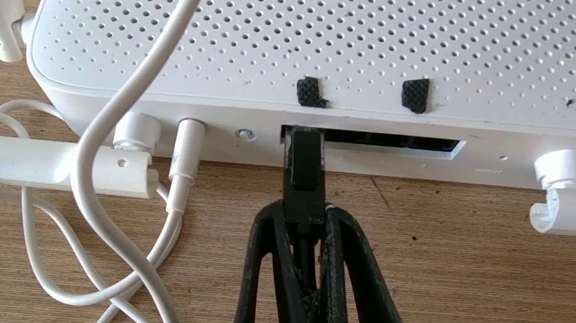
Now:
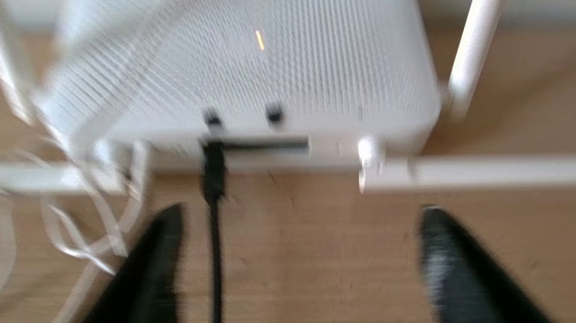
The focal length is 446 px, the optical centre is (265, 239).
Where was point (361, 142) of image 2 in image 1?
[551, 153]
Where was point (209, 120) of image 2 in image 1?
[307, 97]
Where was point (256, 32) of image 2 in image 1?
out of view
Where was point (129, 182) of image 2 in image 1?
[164, 182]
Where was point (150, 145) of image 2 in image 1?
[203, 127]
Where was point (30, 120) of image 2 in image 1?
[17, 68]
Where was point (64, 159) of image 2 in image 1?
[63, 135]
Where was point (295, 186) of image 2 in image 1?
[419, 210]
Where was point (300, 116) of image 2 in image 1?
[457, 103]
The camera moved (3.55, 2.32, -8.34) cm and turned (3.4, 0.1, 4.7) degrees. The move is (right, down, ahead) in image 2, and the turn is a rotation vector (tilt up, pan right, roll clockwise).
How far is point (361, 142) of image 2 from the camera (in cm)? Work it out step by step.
Match in image 1: (551, 153)
Lens distortion: small
Corrected for the turn = (551, 153) rotated by (-3.4, -0.1, -4.7) degrees = (540, 157)
Parallax in x = 540 - 361 = 179 px
Pixels from centre = 540 - 265 = 275 px
Depth = (focal length * move right - pixels from centre * move ahead) / parallax = (446 * 3.55 - 275 * (-8.34)) / 179 = (1583.3 - (-2293.5)) / 179 = 3876.8 / 179 = 21.7 cm
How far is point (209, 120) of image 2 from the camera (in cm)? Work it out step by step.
Match in image 1: (307, 97)
Lens distortion: small
Corrected for the turn = (307, 97) rotated by (-3.4, -0.1, -4.7) degrees = (295, 123)
Parallax in x = 295 - 209 = 86 px
Pixels from centre = 295 - 265 = 30 px
Depth = (focal length * move right - pixels from centre * move ahead) / parallax = (446 * 3.55 - 30 * (-8.34)) / 86 = (1583.3 - (-250.2)) / 86 = 1833.5 / 86 = 21.3 cm
